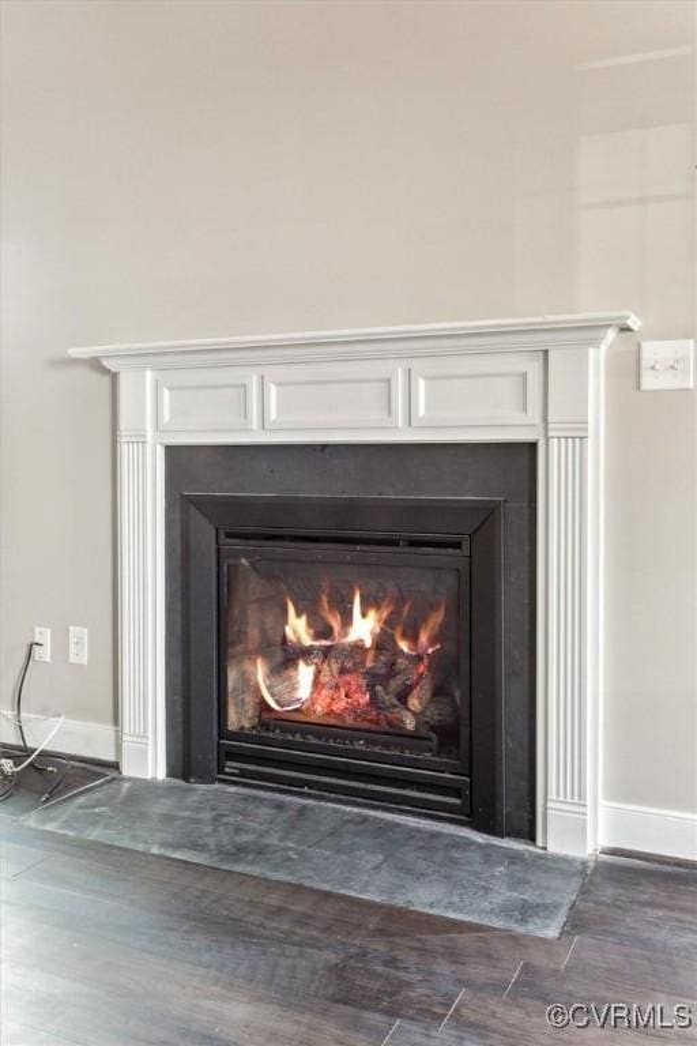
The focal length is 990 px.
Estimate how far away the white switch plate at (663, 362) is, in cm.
236.5
